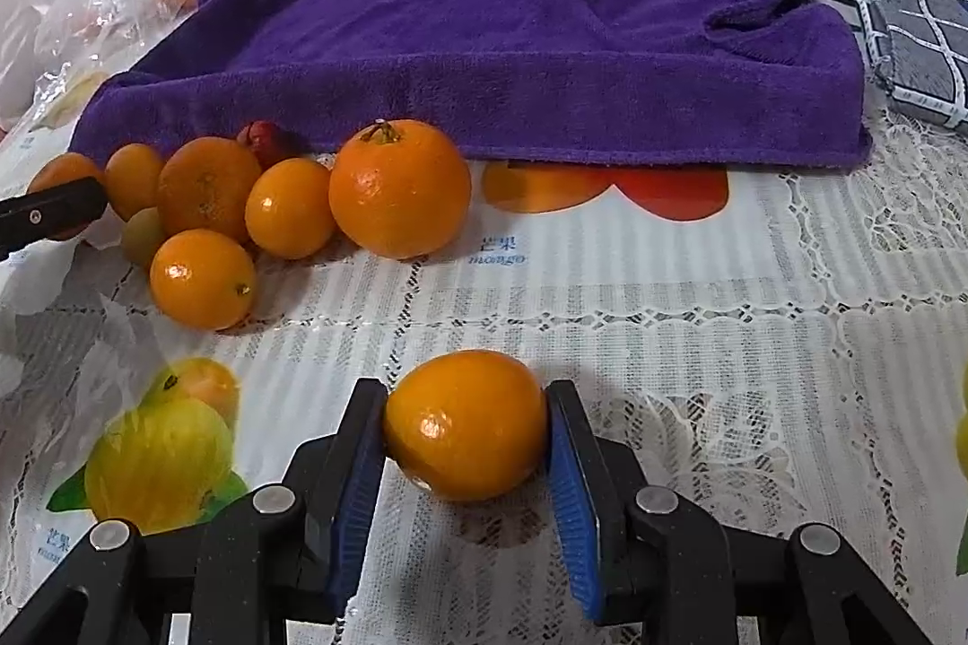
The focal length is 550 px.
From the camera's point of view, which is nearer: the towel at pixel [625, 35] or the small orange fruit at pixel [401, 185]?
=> small orange fruit
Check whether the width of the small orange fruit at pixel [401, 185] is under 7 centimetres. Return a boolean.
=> True
